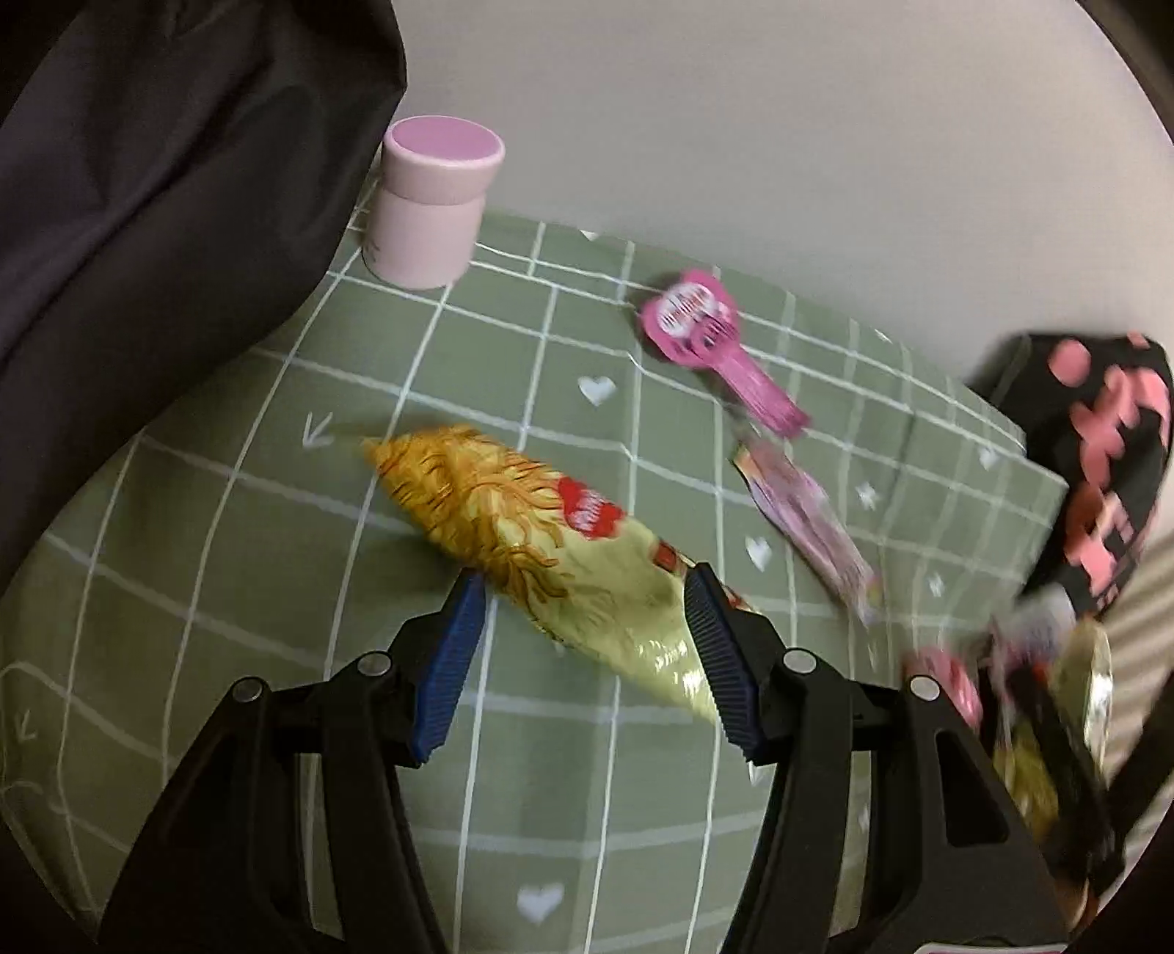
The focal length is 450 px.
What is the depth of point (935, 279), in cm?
19.4
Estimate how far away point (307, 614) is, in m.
0.115
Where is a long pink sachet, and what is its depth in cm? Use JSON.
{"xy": [804, 522], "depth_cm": 20.5}
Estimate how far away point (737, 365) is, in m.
0.209
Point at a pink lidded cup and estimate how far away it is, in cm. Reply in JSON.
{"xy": [434, 213], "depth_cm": 14.7}
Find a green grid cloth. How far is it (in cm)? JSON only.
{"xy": [221, 588], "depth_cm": 10.5}
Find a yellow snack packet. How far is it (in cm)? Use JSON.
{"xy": [544, 558], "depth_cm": 12.2}
